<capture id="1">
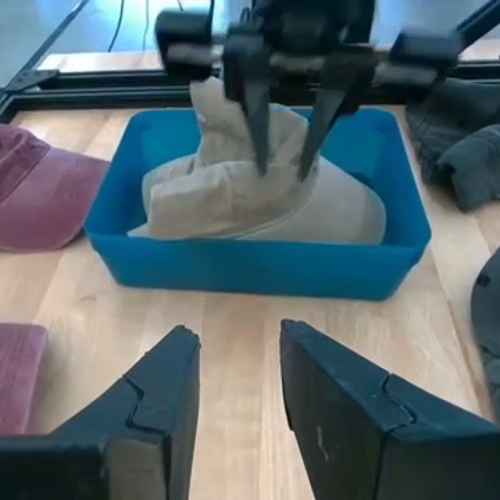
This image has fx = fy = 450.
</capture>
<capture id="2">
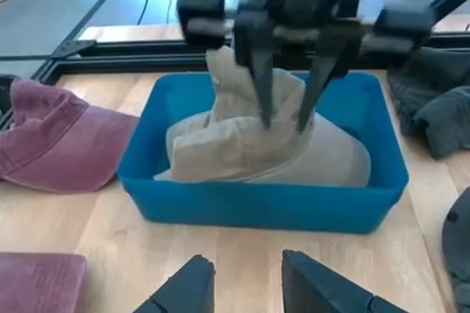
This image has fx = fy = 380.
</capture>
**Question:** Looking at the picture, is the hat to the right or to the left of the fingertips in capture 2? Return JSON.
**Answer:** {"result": "left"}

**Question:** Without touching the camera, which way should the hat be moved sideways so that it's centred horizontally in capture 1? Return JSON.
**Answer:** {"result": "right"}

